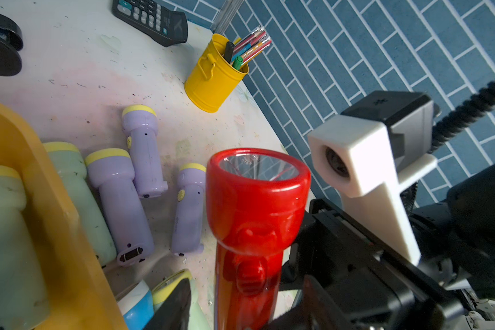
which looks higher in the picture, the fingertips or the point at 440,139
the point at 440,139
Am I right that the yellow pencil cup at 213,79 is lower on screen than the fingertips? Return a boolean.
false
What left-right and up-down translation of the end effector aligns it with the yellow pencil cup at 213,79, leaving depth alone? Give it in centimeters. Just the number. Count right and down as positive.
[-6.6, -6.3]
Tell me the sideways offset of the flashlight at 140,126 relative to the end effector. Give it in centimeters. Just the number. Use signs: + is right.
-14.6
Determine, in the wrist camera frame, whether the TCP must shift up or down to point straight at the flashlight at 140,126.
up
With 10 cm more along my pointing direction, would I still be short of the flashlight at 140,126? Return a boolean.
true
